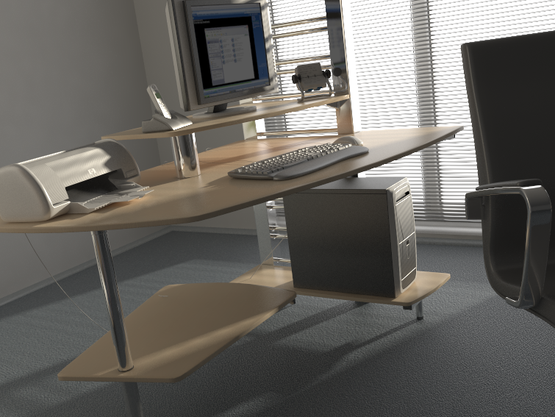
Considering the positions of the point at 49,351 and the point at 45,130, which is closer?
the point at 49,351

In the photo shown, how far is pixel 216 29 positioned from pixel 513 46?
3.52 feet

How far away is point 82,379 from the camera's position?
5.93ft

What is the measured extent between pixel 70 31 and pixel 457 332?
8.91 ft

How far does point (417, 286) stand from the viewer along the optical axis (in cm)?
257

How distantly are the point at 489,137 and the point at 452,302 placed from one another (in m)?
1.29

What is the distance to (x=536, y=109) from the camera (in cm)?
159

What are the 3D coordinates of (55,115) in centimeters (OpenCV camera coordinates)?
(-126, -53, 367)

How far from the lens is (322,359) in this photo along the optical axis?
2354mm

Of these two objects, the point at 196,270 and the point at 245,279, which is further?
the point at 196,270

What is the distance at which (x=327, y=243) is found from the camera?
257cm

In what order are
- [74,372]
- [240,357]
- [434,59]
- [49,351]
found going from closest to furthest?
1. [74,372]
2. [240,357]
3. [49,351]
4. [434,59]

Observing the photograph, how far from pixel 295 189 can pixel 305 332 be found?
1007 millimetres

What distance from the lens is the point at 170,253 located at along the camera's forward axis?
12.9ft

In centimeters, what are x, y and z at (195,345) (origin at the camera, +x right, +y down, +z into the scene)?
(-24, 41, 192)

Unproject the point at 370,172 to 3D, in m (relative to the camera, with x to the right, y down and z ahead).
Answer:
(0.53, -0.21, 3.81)

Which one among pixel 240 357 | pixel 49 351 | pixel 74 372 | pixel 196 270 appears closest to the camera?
pixel 74 372

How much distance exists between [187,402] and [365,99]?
7.07ft

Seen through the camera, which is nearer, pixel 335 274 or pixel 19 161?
pixel 335 274

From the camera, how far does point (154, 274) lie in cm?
356

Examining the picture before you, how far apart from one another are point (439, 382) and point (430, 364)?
0.12 metres

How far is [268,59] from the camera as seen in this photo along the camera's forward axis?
2.54 meters

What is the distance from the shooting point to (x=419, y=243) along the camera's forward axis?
3532mm
